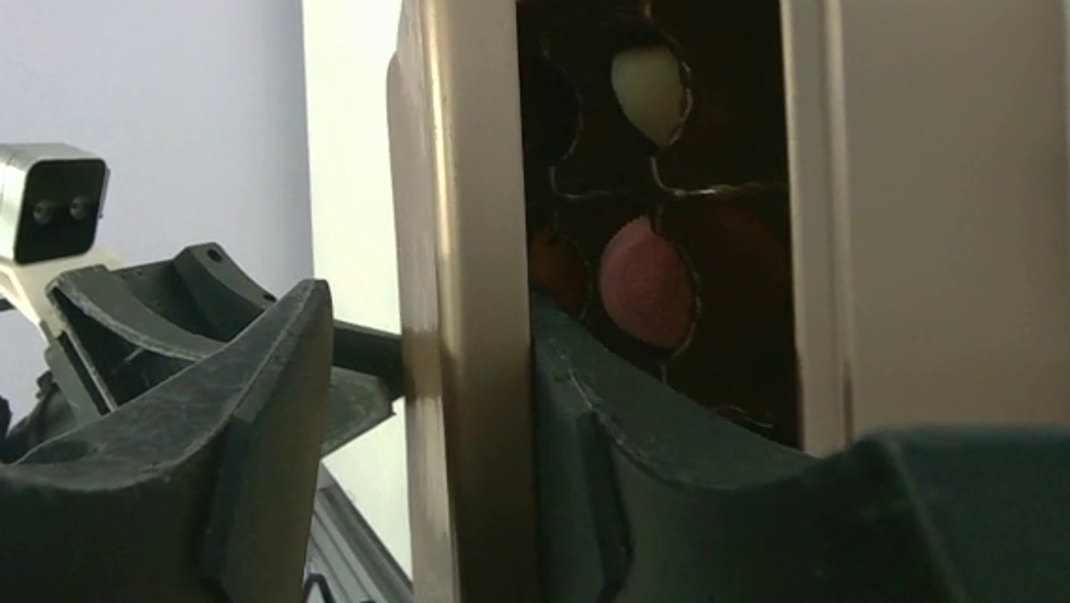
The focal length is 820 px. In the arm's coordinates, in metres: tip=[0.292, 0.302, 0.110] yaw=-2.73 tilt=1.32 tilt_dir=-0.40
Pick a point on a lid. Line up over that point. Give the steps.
Lid: pixel (451, 124)
Where the gripper would land: (709, 275)
Error right in the image ≈ 0.032 m, after correcting for the viewing angle (in raw pixels, the point is left of the landing spot)
Error up in the image ≈ 0.032 m
Image right, in the arm's axes = (cos(yaw), sin(yaw)) = (cos(-2.73), sin(-2.73)) = (-0.916, -0.400)
Image up, in the arm's axes = (-sin(yaw), cos(yaw)) = (0.400, -0.916)
Move = error right × image right + error up × image up = 0.032 × (-0.916, -0.400) + 0.032 × (0.400, -0.916) = (-0.017, -0.042) m
New position = tip + move = (0.292, 0.302) + (-0.017, -0.042) = (0.275, 0.260) m
Length of the move = √((-0.017)² + (-0.042)²) = 0.045 m
Lined up to begin with (within 0.02 m)? 0.045 ≥ 0.02, so no
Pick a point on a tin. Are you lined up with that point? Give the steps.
Tin: pixel (939, 164)
Where the gripper would land: (709, 275)
Error right in the image ≈ 0.046 m
Error up in the image ≈ 0.026 m
Image right, in the arm's axes = (cos(yaw), sin(yaw)) = (cos(-2.73), sin(-2.73)) = (-0.916, -0.400)
Image up, in the arm's axes = (-sin(yaw), cos(yaw)) = (0.400, -0.916)
Move = error right × image right + error up × image up = 0.046 × (-0.916, -0.400) + 0.026 × (0.400, -0.916) = (-0.032, -0.042) m
New position = tip + move = (0.292, 0.302) + (-0.032, -0.042) = (0.260, 0.260) m
Length of the move = √((-0.032)² + (-0.042)²) = 0.053 m
Lined up (within 0.02 m)? 0.053 ≥ 0.02, so no
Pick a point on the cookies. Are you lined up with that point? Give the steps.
Cookies: pixel (648, 275)
Where the gripper would land: (709, 275)
Error right in the image ≈ -0.015 m
Error up in the image ≈ -0.002 m
Image right, in the arm's axes = (cos(yaw), sin(yaw)) = (cos(-2.73), sin(-2.73)) = (-0.916, -0.400)
Image up, in the arm's axes = (-sin(yaw), cos(yaw)) = (0.400, -0.916)
Move = error right × image right + error up × image up = -0.015 × (-0.916, -0.400) + (-0.002) × (0.400, -0.916) = (0.013, 0.008) m
New position = tip + move = (0.292, 0.302) + (0.013, 0.008) = (0.305, 0.310) m
Length of the move = √(0.013² + 0.008²) = 0.015 m
Lined up (within 0.02 m)? 0.015 < 0.02, so yes
